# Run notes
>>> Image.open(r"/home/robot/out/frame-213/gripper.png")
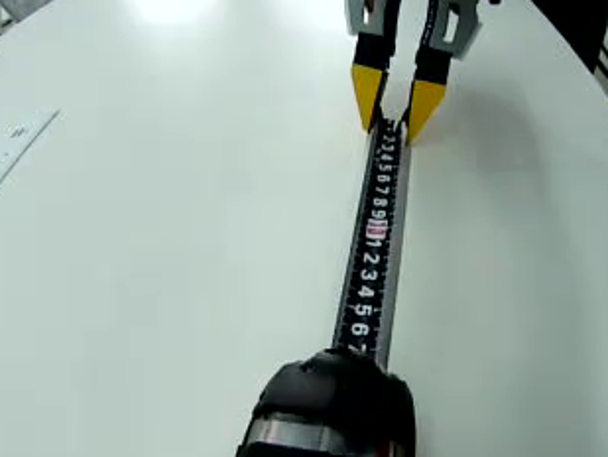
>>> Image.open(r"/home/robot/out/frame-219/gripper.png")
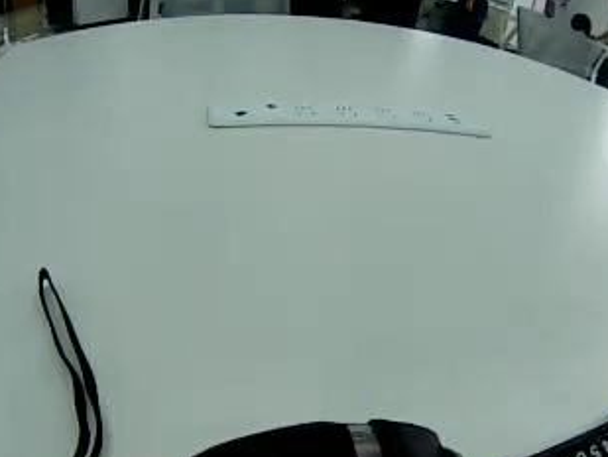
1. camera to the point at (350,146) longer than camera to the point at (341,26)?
No.
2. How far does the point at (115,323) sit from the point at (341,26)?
About 82.0 cm.
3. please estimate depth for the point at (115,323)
About 18.8 cm.
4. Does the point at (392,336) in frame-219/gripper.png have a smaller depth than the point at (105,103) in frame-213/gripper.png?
Yes.
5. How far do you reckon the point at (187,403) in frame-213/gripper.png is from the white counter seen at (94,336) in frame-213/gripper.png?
About 6.9 cm.
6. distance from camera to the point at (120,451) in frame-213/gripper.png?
About 15.7 cm.
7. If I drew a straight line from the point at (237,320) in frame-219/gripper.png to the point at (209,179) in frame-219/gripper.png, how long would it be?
About 12.6 cm.
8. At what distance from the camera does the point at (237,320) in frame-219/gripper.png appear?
About 19.6 cm.
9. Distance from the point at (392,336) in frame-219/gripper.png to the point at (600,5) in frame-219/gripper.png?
About 524.0 cm.
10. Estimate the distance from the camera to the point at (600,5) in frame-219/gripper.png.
About 330.7 cm.
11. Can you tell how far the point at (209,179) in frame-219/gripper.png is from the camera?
About 28.9 cm.
